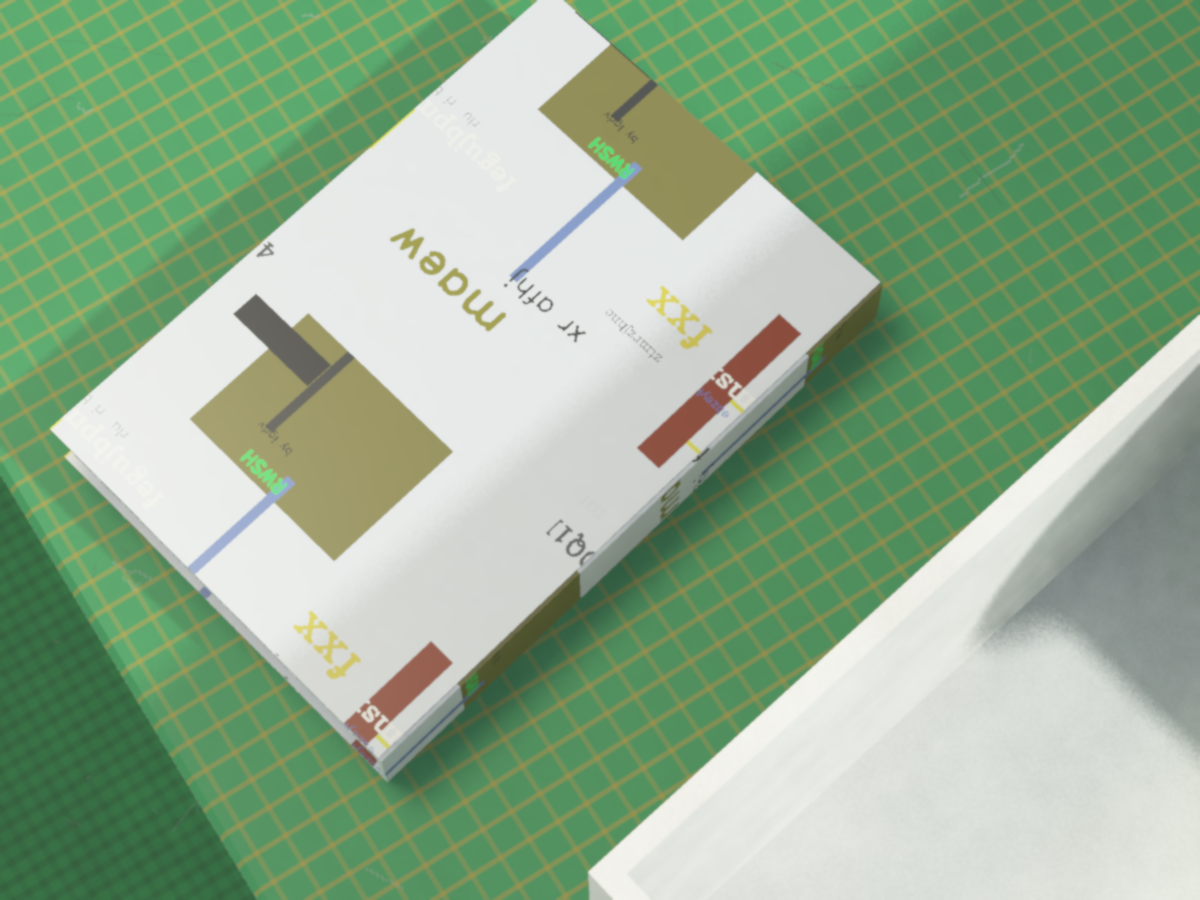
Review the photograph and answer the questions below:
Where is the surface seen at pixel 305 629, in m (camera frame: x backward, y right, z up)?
(-0.718, -0.073, -0.044)

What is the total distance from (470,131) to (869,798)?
20.3 cm

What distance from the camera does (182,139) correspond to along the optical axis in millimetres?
789

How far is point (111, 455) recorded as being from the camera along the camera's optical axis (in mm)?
735

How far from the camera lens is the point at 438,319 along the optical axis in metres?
0.75

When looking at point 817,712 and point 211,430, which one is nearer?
point 817,712

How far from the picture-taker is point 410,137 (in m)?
0.77

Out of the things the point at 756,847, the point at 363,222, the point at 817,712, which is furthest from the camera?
the point at 363,222

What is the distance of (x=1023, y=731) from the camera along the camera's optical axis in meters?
0.73

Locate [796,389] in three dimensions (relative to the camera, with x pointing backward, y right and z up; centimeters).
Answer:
(-76.0, 5.1, 1.6)

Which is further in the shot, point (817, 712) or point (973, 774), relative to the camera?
point (973, 774)

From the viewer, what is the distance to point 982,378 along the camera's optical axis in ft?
2.50

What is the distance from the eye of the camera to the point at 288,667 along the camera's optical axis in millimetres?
715

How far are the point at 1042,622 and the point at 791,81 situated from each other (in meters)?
0.17

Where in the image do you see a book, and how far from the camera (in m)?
[468,379], 0.741 m

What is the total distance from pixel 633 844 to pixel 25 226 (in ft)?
0.92

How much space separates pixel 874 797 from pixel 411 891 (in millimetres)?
117

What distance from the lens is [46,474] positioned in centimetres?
75.6
